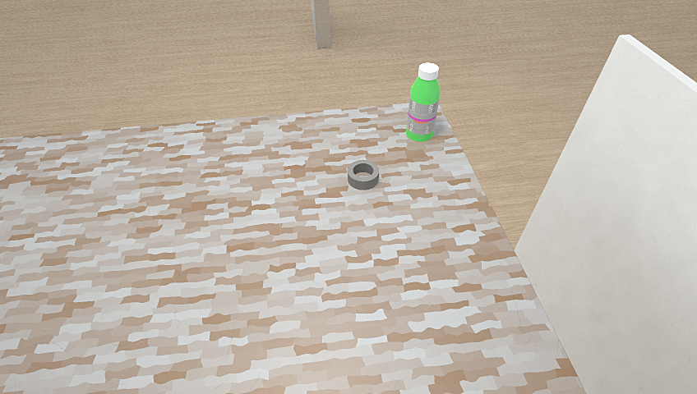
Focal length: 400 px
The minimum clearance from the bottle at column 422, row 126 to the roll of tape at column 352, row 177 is 4.2 inches.
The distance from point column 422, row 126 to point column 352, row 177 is 6.3 inches.
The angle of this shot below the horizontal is 47 degrees.
